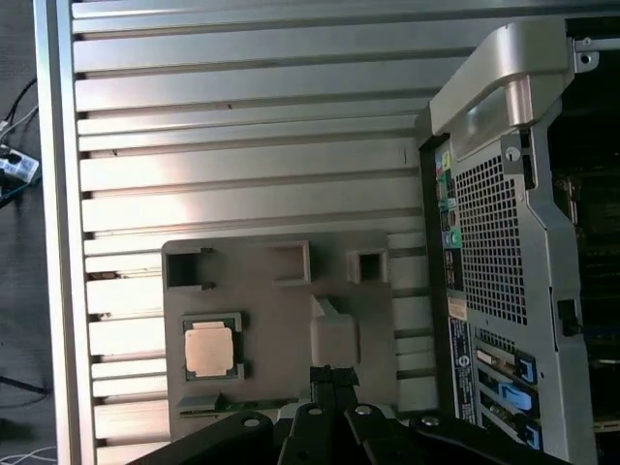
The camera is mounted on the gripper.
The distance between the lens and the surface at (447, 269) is 14.0 in.
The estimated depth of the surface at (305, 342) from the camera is 14.3 in.
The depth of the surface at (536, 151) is 8.9 in.
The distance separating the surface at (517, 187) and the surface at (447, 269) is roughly 5.4 in.
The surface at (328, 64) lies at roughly 15.0 in from the camera.
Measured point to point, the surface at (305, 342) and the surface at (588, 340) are 9.9 in apart.
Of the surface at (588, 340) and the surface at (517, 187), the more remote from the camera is the surface at (588, 340).
